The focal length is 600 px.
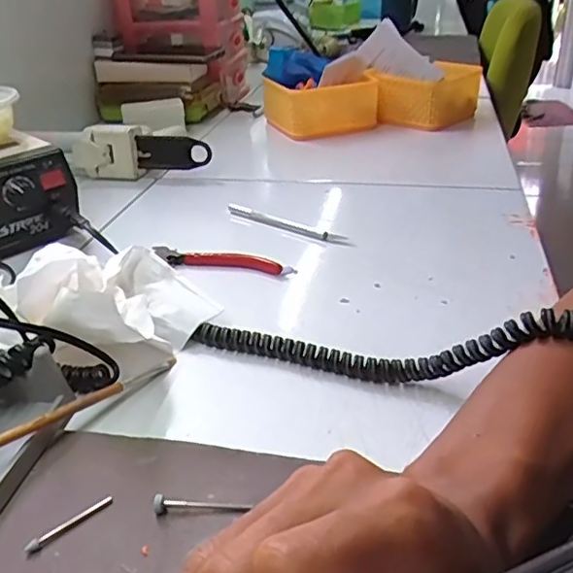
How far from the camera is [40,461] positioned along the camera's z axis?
0.318 metres

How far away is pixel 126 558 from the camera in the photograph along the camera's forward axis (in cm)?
26.3

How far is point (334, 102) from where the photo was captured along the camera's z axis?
0.764 meters

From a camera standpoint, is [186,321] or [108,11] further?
[108,11]

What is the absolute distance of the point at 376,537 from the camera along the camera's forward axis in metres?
0.148

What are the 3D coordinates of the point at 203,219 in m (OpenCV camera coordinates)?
(-0.096, -0.077, 0.686)

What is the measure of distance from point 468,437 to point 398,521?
122mm

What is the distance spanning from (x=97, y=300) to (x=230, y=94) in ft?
2.455

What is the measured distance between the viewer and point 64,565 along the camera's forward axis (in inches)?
10.31

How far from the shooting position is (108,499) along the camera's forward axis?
290mm

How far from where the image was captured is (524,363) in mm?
300

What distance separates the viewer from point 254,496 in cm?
28.8

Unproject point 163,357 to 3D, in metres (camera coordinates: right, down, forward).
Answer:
(-0.081, 0.047, 0.392)

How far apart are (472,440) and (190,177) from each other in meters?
0.500

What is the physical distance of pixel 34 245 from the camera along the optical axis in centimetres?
54.0

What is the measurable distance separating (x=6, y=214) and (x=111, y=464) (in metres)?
0.298

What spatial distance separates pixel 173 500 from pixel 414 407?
0.144 metres

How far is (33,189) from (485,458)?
17.44 inches

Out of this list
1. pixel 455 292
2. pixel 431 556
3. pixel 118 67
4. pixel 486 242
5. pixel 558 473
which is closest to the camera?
pixel 431 556

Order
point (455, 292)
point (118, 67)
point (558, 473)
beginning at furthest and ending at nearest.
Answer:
1. point (118, 67)
2. point (455, 292)
3. point (558, 473)

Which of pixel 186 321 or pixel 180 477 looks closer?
pixel 180 477

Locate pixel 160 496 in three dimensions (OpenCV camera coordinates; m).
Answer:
(-0.060, 0.100, 0.284)

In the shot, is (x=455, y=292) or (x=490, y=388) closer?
(x=490, y=388)
